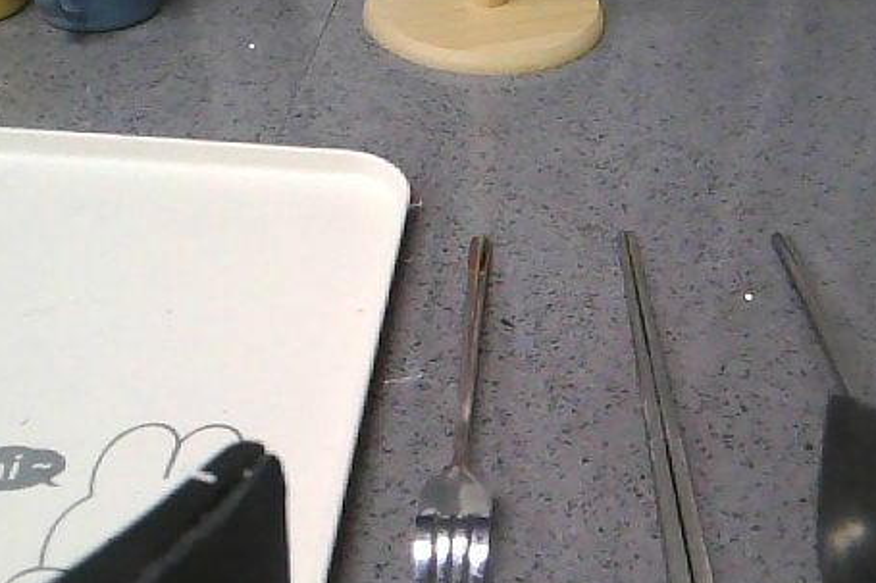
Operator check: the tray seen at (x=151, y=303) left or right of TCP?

It's left for the tray seen at (x=151, y=303).

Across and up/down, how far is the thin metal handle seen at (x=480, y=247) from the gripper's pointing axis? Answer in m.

Move the gripper 0.032 metres to the left and 0.079 metres down.

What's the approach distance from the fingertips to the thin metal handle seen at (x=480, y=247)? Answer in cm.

Around 29.6 centimetres forward.

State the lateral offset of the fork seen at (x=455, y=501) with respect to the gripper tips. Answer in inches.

About 1.3 inches to the left, I think.

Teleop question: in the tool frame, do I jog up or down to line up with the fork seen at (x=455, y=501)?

For pointing at the fork seen at (x=455, y=501), the required vertical shift in gripper coordinates is down.

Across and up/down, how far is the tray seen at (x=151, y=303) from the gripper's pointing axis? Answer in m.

In the gripper frame, pointing the fingers straight at the tray seen at (x=151, y=303) calls for a shift of 0.161 metres to the left and 0.086 metres down.

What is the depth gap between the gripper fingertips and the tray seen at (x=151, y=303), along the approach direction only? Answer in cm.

I'd say 25.0 centimetres.

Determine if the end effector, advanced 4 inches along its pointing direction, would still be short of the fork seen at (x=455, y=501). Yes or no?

yes

